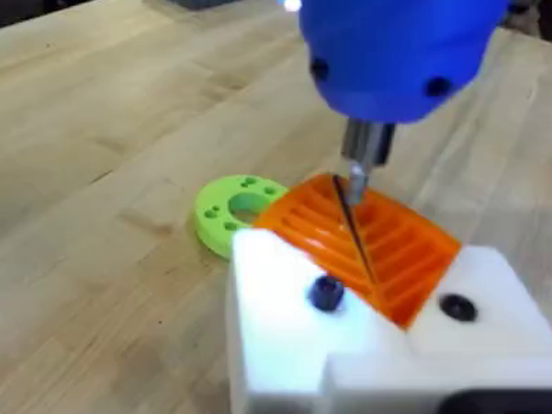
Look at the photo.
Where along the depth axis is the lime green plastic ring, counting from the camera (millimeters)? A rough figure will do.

around 410 millimeters

